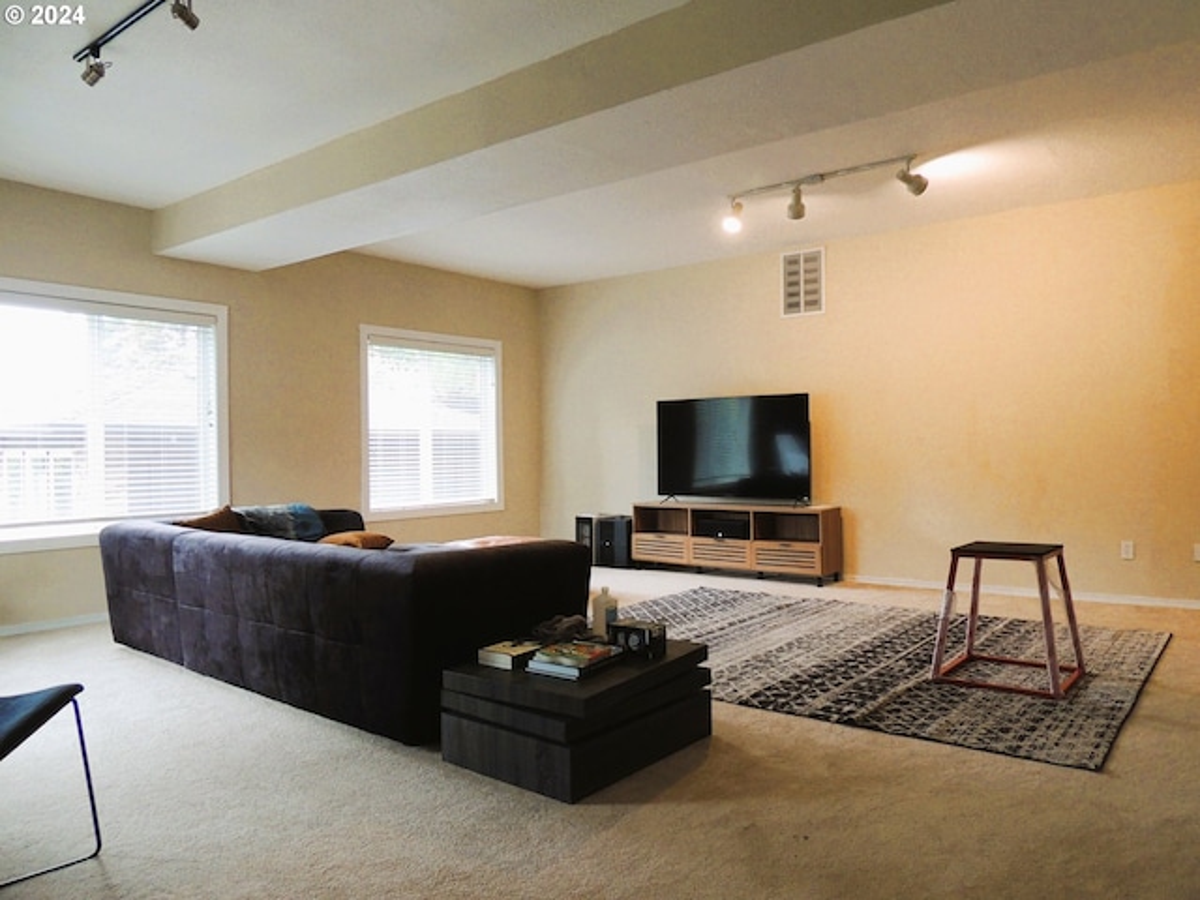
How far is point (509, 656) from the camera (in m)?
2.71
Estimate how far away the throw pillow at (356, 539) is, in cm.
379.7
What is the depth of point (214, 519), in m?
4.24
